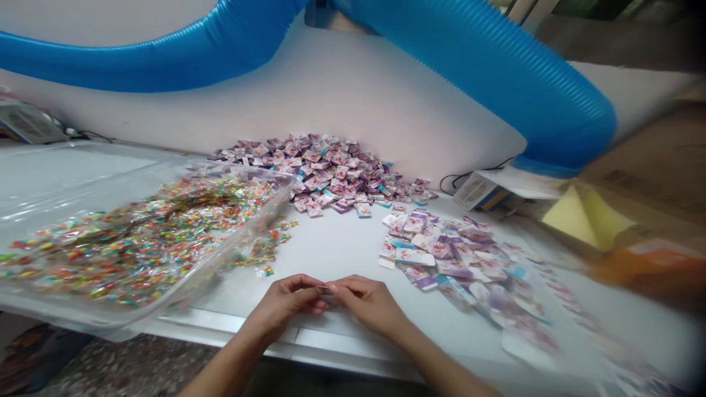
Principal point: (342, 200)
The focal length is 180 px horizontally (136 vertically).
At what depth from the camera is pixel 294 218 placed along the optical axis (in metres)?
0.525

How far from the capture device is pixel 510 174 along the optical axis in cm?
54.2

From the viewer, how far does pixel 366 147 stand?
28.77 inches

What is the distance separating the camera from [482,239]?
0.457 metres

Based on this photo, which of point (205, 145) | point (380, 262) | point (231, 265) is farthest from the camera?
point (205, 145)

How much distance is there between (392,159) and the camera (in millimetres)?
758

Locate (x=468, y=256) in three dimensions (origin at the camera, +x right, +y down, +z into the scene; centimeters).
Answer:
(28.9, 17.0, 40.4)

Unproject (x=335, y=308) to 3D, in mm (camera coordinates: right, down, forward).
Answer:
(-13, 249, 306)

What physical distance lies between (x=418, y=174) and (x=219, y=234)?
790mm

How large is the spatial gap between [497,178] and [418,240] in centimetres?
39.8

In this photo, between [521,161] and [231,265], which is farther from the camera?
[521,161]

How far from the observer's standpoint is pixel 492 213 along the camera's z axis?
27.25 inches

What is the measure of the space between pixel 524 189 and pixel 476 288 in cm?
41.3

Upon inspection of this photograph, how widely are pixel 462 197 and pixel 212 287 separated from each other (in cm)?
87.5

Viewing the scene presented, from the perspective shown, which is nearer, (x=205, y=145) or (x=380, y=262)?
(x=380, y=262)

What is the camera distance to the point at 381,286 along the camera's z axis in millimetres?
274

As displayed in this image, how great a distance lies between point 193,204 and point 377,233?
0.500m

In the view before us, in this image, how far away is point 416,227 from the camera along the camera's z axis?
456 mm

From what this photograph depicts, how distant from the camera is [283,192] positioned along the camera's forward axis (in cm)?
47.2

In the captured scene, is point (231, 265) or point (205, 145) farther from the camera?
point (205, 145)

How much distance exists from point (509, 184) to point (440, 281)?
17.39 inches

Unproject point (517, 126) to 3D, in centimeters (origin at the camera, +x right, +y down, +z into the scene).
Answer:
(47.6, -27.0, 47.7)

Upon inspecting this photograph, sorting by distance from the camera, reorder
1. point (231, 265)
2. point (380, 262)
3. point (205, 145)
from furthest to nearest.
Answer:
point (205, 145)
point (380, 262)
point (231, 265)
